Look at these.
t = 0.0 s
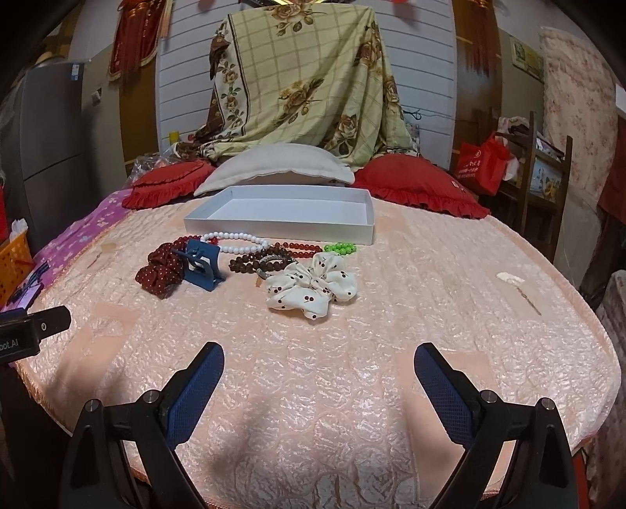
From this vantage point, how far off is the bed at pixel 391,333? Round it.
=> roughly 22 cm
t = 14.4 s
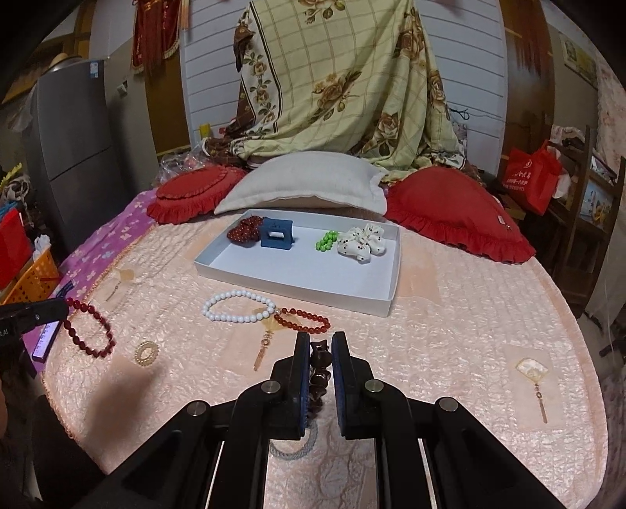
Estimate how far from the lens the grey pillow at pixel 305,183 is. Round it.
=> roughly 51 cm
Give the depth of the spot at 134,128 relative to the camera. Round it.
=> roughly 112 cm
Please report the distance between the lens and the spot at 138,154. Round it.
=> roughly 127 cm
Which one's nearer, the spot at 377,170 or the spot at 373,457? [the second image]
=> the spot at 373,457
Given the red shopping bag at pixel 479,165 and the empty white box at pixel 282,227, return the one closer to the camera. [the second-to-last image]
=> the empty white box
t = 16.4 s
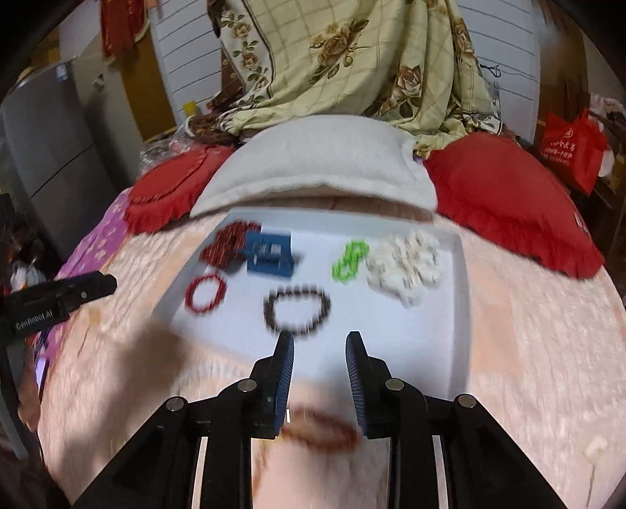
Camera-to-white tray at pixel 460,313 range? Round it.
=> roughly 21 cm
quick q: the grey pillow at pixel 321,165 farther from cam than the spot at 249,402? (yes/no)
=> yes
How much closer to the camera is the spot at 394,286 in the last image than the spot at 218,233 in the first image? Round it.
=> 15 cm
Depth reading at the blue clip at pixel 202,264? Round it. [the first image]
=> roughly 27 cm
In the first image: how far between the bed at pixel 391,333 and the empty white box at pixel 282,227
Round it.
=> roughly 23 cm
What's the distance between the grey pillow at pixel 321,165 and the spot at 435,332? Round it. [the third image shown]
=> roughly 26 cm
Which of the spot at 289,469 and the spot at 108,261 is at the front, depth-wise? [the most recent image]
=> the spot at 289,469
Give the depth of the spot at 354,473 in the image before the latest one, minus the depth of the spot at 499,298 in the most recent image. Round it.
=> -5 cm
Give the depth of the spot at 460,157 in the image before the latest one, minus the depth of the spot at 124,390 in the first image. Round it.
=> 70 cm
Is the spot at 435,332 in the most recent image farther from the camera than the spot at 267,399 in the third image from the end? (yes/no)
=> yes
